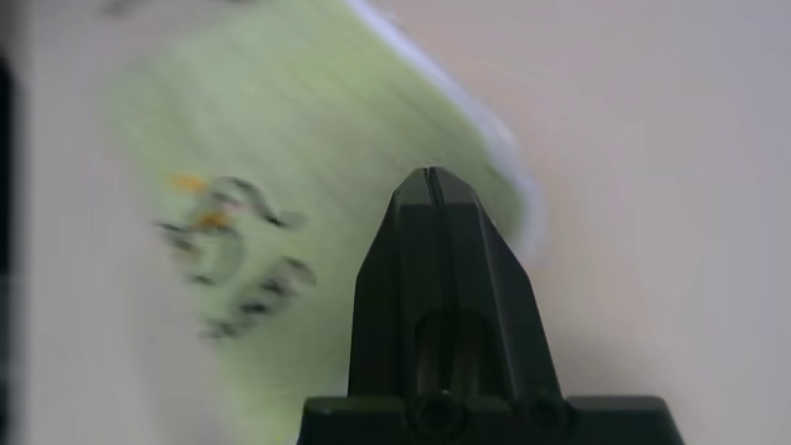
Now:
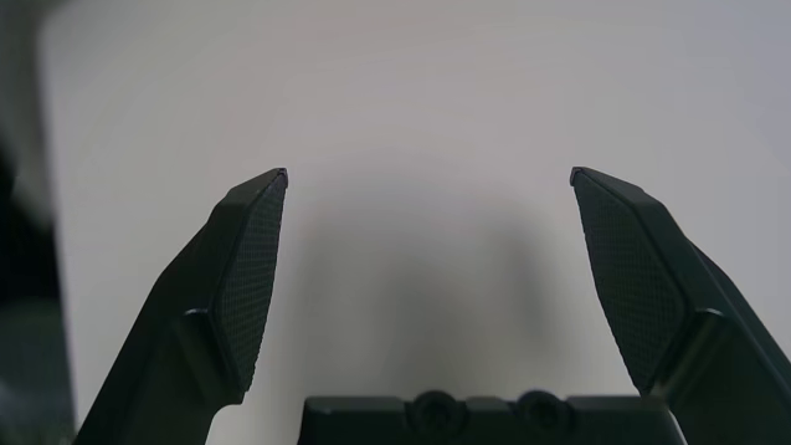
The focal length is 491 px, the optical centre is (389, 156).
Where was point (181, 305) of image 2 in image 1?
on the gripper
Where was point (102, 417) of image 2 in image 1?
on the gripper
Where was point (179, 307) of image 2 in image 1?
on the gripper
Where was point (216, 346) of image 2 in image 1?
on the gripper
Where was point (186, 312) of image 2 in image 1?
on the gripper
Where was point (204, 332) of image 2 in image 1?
on the gripper
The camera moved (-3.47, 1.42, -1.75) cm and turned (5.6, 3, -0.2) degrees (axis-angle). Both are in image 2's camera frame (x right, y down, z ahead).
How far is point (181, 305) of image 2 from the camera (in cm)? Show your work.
Same point in image 1: it moves with the camera, so can't triangulate
Estimated depth ≈ 7.8 cm
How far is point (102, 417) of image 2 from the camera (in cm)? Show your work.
Same point in image 1: it moves with the camera, so can't triangulate
Estimated depth ≈ 6.3 cm
